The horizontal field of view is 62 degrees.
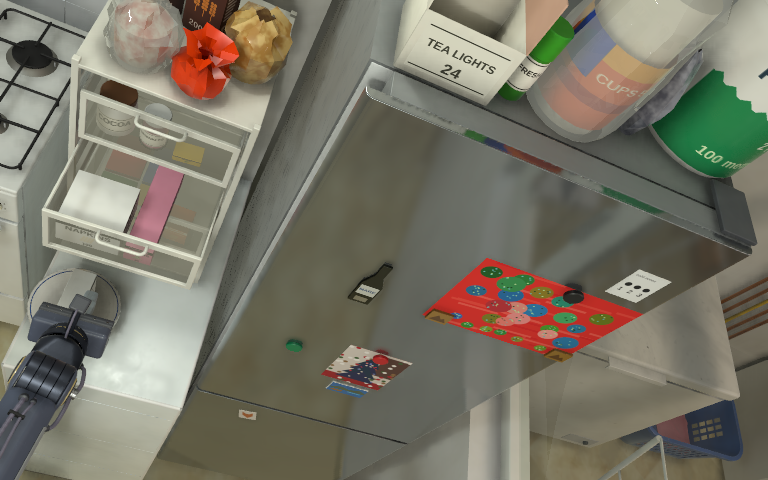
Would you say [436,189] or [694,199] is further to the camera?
[694,199]

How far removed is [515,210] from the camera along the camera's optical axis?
2.800 ft

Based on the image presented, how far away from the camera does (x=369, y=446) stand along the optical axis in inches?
69.62

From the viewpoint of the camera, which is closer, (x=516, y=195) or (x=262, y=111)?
(x=516, y=195)

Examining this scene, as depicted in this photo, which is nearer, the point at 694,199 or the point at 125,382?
the point at 694,199

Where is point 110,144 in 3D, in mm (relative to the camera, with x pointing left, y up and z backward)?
(480, 168, -1126)

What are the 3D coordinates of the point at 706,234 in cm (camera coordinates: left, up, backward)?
(-43.0, 0.7, -85.5)

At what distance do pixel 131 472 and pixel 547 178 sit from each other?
162.7 cm

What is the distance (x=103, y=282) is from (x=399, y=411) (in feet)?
2.40

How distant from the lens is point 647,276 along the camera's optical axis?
0.94m

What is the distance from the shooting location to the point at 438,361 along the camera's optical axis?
1.27 metres

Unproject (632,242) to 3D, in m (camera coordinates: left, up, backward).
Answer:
(-0.341, -0.003, -0.880)

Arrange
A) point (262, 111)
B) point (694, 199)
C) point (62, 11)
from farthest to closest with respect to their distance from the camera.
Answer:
point (62, 11) → point (262, 111) → point (694, 199)

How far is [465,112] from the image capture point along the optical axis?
77.5 cm

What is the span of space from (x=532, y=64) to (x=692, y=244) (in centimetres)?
33.6

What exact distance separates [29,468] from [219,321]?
98.4 centimetres

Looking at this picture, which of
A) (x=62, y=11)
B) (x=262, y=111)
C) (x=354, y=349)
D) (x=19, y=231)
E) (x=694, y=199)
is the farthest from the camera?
(x=62, y=11)

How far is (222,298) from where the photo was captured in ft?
5.62

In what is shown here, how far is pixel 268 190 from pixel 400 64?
776 mm

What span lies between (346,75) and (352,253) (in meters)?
0.27

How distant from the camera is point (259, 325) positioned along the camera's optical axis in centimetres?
123.0

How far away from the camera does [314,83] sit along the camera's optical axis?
129.7 centimetres

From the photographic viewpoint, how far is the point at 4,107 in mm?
1608
